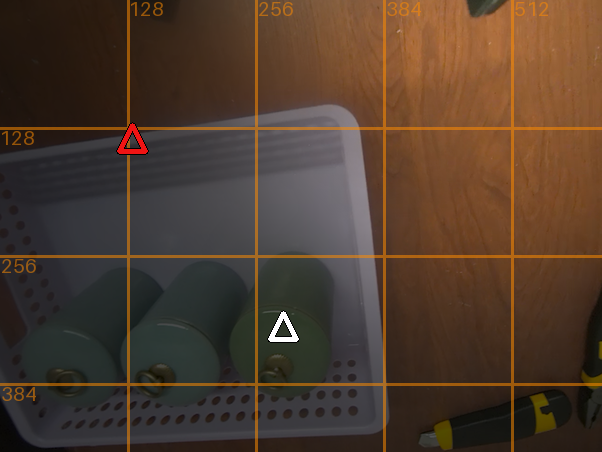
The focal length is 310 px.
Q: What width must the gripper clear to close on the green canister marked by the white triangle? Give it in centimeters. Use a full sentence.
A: The green canister marked by the white triangle is approximately 7.2 centimeters in width.
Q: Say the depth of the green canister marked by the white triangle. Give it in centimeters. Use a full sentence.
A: From the lens, the green canister marked by the white triangle is about 23.2 centimeters away.
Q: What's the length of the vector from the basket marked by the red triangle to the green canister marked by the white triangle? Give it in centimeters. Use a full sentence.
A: The distance from the basket marked by the red triangle to the green canister marked by the white triangle is 16.1 centimeters.
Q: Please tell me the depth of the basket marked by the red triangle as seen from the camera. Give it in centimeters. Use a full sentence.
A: The scene depth at the basket marked by the red triangle is 20.5 centimeters.
